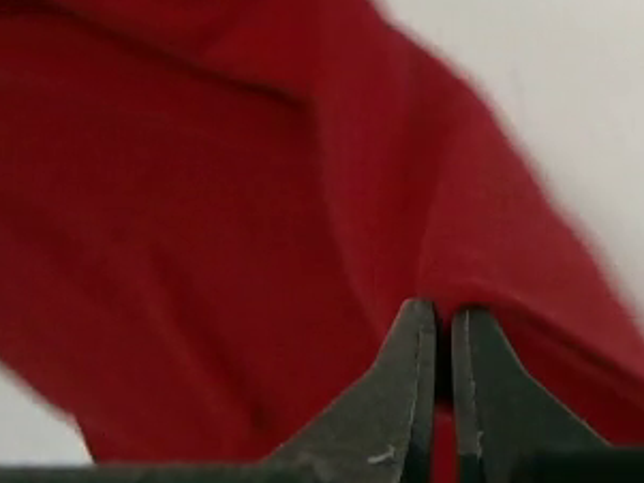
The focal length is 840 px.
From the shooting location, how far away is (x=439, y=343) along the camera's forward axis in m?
0.122

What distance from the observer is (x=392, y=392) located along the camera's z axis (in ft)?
0.329

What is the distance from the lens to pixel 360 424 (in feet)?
0.299

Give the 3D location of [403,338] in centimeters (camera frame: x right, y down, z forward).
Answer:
(1.2, 1.4, 12.1)

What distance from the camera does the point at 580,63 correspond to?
581mm

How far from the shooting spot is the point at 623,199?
1.748ft

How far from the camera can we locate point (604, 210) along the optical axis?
53.7cm

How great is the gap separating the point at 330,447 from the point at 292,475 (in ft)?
0.164

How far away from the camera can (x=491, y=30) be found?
63.2 centimetres

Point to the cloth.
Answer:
[123, 182]

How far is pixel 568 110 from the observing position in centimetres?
57.5

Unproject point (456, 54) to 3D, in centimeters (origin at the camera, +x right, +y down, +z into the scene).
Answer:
(10.5, -14.6, 64.3)
